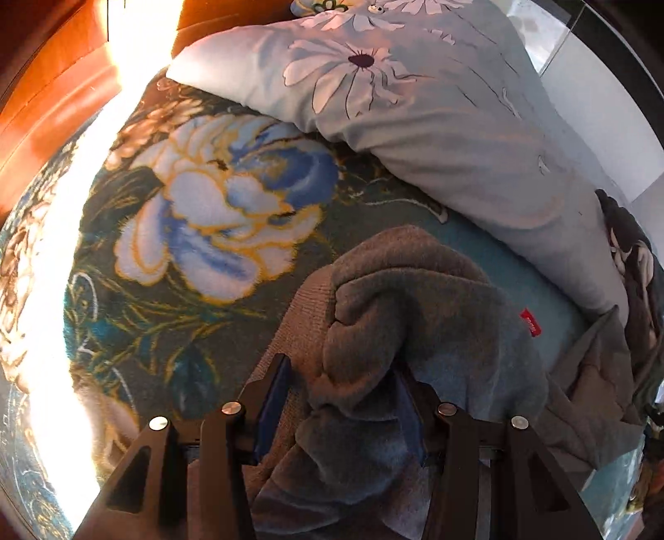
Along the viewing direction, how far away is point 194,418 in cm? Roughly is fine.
11 cm

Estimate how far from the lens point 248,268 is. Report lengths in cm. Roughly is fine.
15 cm

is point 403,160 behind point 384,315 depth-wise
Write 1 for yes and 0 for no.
1

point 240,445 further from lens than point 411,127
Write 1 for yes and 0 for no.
0

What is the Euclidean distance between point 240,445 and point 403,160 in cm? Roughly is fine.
20 cm

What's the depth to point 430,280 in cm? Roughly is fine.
10 cm

